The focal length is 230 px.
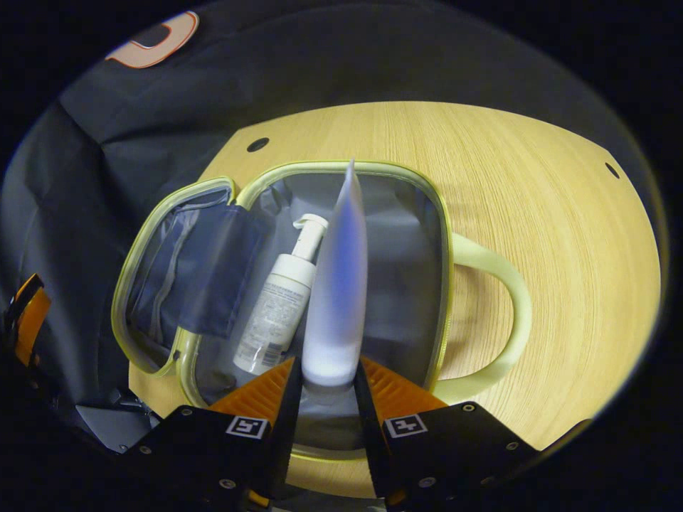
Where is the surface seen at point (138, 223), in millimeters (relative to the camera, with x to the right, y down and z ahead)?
(-647, -127, 511)

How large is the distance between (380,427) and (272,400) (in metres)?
0.051

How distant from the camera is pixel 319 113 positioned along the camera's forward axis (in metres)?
0.417

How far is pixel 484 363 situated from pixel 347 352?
162 mm

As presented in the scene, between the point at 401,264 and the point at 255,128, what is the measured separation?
548 mm

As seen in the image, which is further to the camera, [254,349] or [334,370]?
[254,349]

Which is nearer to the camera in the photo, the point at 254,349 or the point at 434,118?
the point at 254,349

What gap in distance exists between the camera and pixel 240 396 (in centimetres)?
8.1

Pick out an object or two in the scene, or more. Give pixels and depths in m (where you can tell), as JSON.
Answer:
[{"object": "small suitcase", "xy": [443, 235], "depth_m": 0.167}, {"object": "white pump bottle", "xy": [282, 299], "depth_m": 0.207}, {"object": "wooden table", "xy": [563, 235]}, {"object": "white tube", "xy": [339, 291]}]

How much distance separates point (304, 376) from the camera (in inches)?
4.61

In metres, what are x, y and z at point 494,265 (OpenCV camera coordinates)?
(0.125, 0.008, 0.156)

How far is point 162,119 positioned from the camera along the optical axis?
0.340 metres

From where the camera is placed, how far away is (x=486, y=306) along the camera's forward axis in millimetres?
193

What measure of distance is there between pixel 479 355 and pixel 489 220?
0.554 feet

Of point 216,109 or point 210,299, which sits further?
point 216,109

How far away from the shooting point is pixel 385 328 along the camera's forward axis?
19.8 centimetres

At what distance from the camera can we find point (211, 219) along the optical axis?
0.298 meters

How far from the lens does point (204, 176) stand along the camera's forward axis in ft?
1.427
